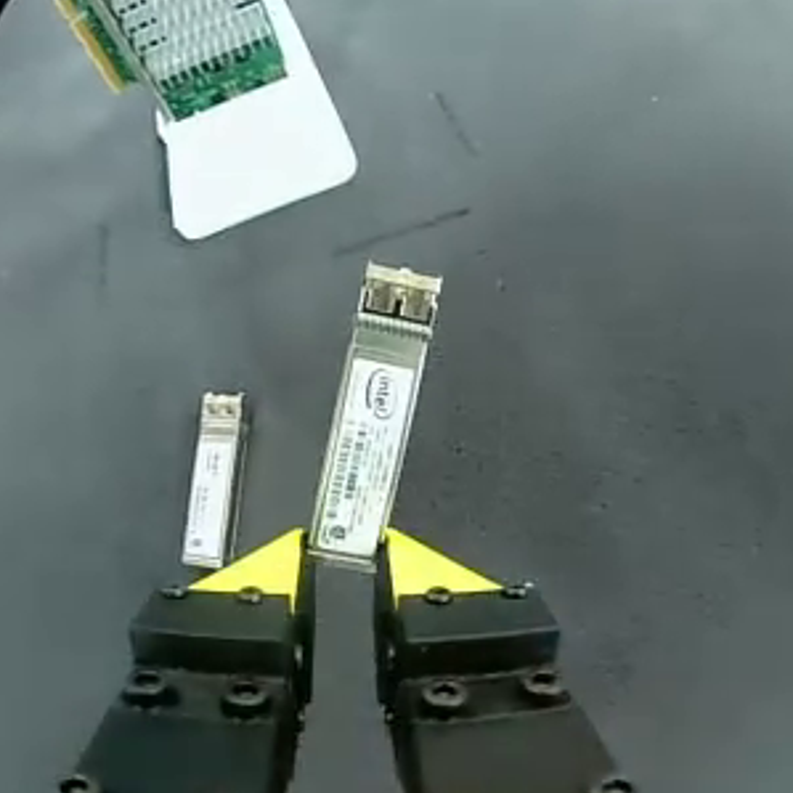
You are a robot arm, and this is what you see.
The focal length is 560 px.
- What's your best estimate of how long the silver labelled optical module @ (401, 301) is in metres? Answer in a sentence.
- At full length, the silver labelled optical module @ (401, 301) measures close to 0.056 meters.
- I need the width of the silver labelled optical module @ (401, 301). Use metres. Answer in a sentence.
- The real-world width of the silver labelled optical module @ (401, 301) is close to 0.014 meters.
